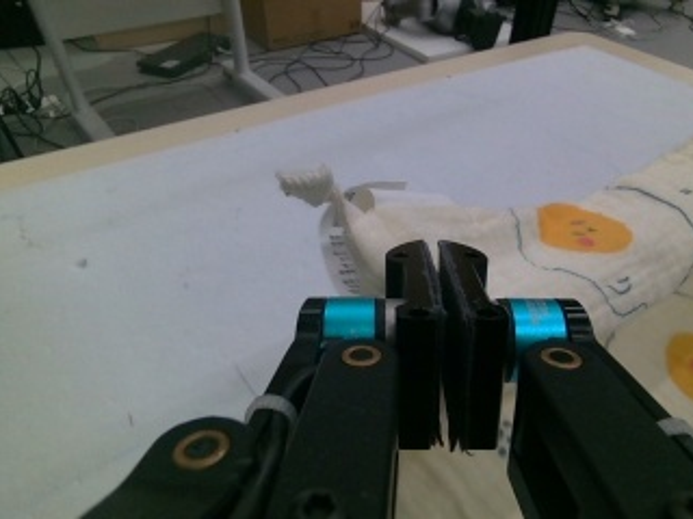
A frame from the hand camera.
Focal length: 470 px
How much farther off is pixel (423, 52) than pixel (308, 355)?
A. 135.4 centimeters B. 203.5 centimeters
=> B. 203.5 centimeters
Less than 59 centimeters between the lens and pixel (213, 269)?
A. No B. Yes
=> B. Yes
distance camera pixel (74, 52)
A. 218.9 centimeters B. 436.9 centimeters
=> A. 218.9 centimeters
